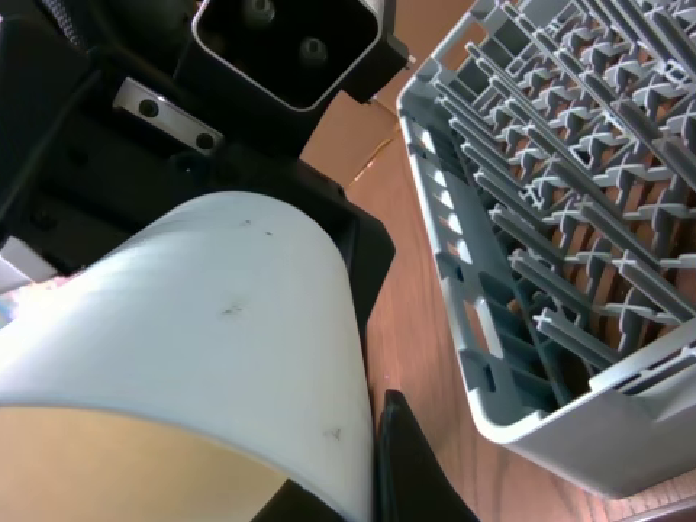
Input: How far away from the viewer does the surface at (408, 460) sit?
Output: 6.6 cm
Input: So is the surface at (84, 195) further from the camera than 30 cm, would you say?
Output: No
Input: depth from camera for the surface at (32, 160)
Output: 10.3 cm
